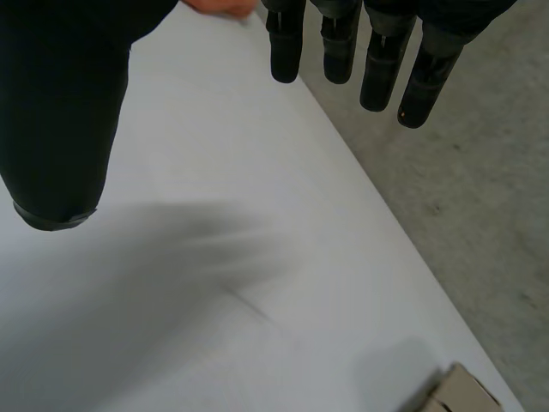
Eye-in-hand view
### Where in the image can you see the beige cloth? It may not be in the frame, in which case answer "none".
none

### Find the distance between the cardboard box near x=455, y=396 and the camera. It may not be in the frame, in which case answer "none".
About 29.8cm.

